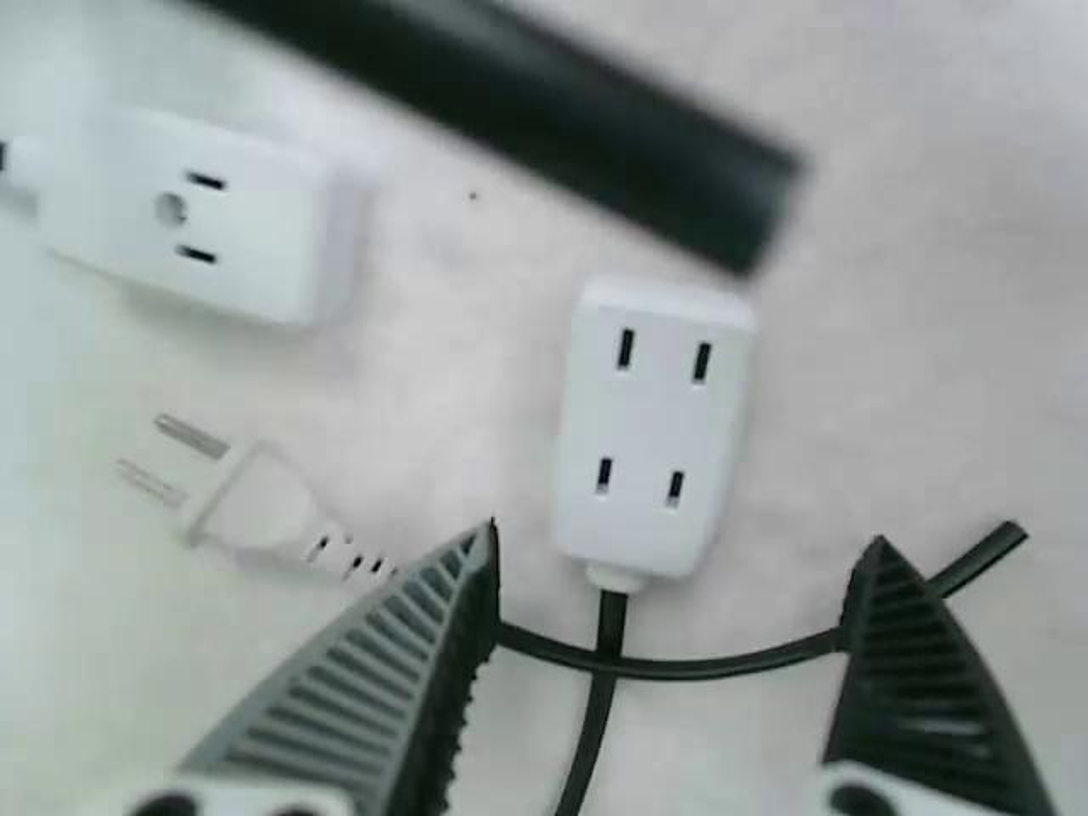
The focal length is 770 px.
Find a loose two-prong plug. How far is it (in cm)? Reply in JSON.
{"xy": [257, 500], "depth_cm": 14.6}
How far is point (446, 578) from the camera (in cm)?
10.8
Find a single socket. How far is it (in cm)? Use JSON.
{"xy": [187, 213], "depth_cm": 12.8}
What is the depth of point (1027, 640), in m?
0.148
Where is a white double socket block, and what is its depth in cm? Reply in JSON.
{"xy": [655, 425], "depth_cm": 12.7}
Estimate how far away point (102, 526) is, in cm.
16.7
